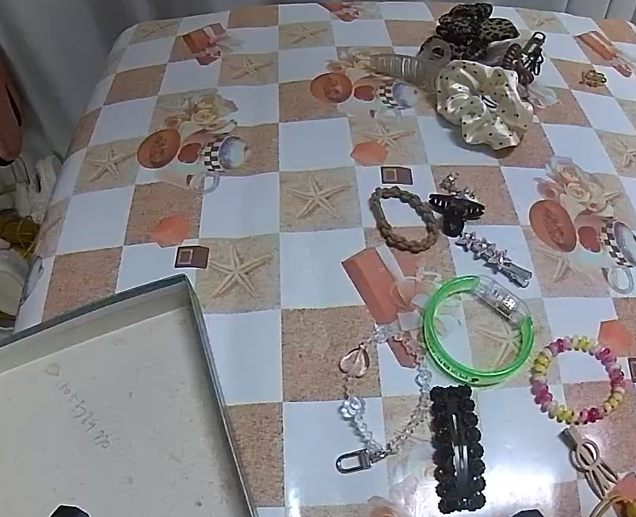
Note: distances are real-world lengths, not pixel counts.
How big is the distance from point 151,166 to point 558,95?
1.401 feet

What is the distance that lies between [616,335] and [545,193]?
0.138 meters

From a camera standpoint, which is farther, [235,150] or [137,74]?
[137,74]

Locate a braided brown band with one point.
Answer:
(401, 216)

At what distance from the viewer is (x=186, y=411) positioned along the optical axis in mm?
293

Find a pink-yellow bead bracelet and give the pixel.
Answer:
(579, 382)

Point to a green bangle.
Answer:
[477,335]

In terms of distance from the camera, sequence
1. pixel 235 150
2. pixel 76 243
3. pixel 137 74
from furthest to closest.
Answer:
pixel 137 74 > pixel 235 150 > pixel 76 243

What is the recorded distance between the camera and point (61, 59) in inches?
30.08

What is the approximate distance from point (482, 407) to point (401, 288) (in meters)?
0.101

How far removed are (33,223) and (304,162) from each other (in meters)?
0.833

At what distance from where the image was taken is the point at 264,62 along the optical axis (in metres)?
0.514

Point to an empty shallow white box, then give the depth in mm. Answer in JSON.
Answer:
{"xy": [101, 486], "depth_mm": 264}

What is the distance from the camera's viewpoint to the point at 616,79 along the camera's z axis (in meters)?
0.505

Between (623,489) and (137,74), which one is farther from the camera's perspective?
(137,74)

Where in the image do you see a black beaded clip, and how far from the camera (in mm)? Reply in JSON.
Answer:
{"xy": [456, 438], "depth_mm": 280}

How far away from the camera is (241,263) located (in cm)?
36.3

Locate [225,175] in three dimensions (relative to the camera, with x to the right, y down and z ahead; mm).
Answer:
(-78, -73, 414)

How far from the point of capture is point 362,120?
448 millimetres

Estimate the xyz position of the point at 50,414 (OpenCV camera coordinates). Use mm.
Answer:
(-188, 101, 293)

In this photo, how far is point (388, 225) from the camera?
369 mm

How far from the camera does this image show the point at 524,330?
1.042 ft

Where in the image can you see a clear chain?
(382, 412)
